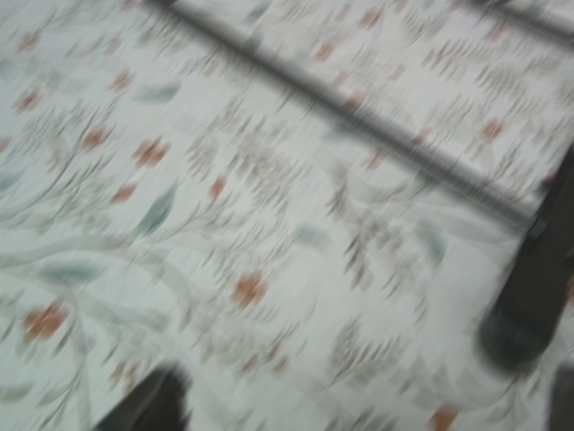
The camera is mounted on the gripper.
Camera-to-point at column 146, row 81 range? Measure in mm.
315mm, roughly.
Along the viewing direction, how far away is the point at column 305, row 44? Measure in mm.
335mm from the camera.
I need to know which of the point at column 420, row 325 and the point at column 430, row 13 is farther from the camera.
The point at column 430, row 13 is the more distant one.
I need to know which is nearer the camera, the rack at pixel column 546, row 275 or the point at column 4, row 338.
the rack at pixel column 546, row 275
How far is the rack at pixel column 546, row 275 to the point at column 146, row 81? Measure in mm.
Straight line: 271mm.
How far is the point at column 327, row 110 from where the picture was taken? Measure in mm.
About 285mm.
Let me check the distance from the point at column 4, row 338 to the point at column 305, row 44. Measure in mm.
roughly 244mm
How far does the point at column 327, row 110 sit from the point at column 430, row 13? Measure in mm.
Roughly 156mm.
